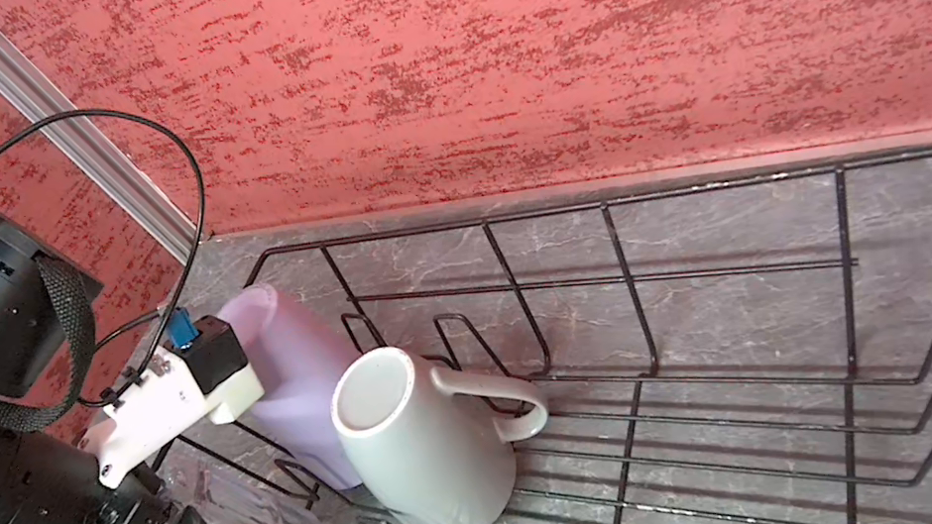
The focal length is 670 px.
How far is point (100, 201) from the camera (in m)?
0.822
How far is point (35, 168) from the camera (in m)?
0.760
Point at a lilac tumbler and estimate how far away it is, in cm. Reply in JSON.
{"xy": [301, 354], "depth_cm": 41.0}
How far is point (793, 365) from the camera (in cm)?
39.1
